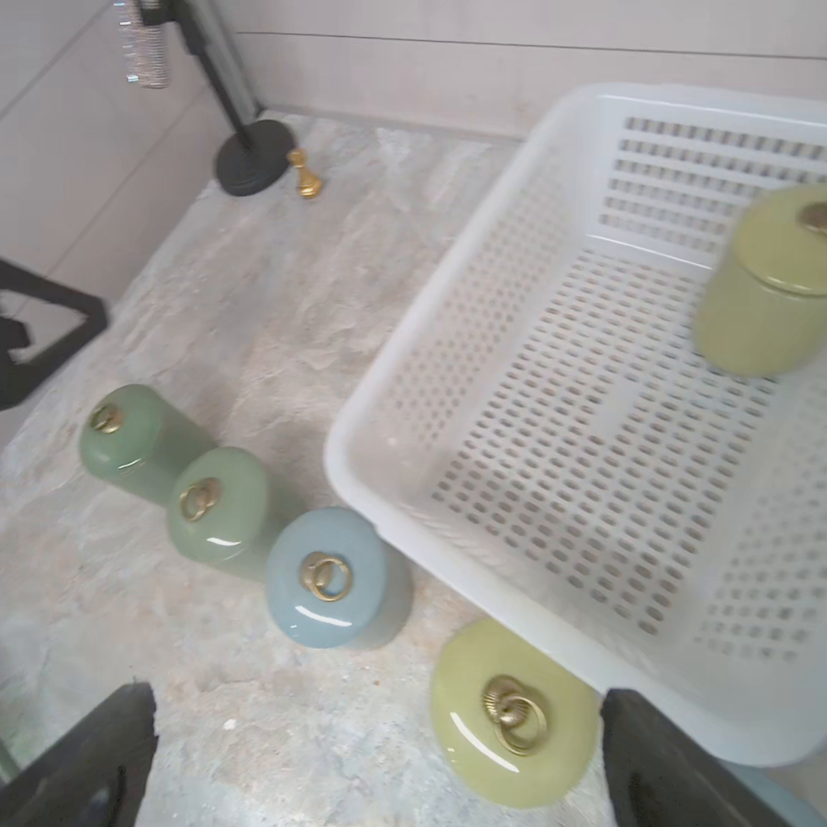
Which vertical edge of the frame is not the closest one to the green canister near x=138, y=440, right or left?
right
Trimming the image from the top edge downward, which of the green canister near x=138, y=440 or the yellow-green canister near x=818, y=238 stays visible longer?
the green canister
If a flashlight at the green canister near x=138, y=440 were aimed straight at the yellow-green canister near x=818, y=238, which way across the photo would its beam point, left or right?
right
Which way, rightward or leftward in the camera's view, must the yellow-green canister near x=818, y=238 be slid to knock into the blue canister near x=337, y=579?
leftward
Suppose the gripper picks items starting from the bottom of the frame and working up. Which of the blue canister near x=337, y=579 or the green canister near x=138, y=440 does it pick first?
the blue canister
